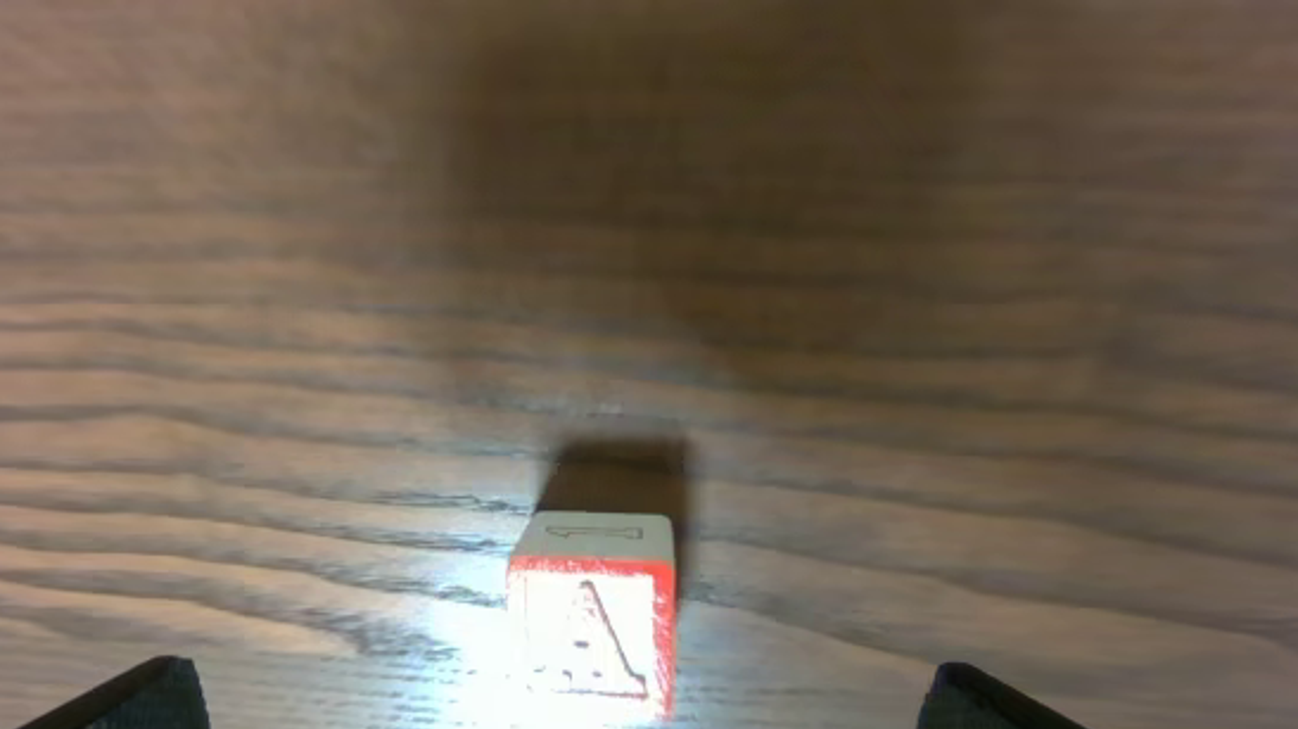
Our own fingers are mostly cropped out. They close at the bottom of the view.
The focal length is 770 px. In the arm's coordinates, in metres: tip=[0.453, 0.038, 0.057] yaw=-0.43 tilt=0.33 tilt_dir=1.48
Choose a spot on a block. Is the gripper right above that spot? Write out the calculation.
Block: at (592, 559)
Where the gripper would land: (572, 595)
Gap right in the picture ≈ 0.003 m
Gap up in the picture ≈ 0.006 m
Picture right, in the arm's axes = (cos(yaw), sin(yaw)) = (cos(-0.43), sin(-0.43)) = (0.909, -0.417)
Picture up, in the arm's axes = (-sin(yaw), cos(yaw)) = (0.417, 0.909)
Move = gap right × picture right + gap up × picture up = 0.003 × (0.909, -0.417) + 0.006 × (0.417, 0.909) = (0.005, 0.004) m
Goal = tip + move = (0.453, 0.038) + (0.005, 0.004) = (0.458, 0.042) m
Length of the move = √(0.005² + 0.004²) = 0.006 m
Lined up (within 0.02 m)? 0.006 < 0.02, so yes
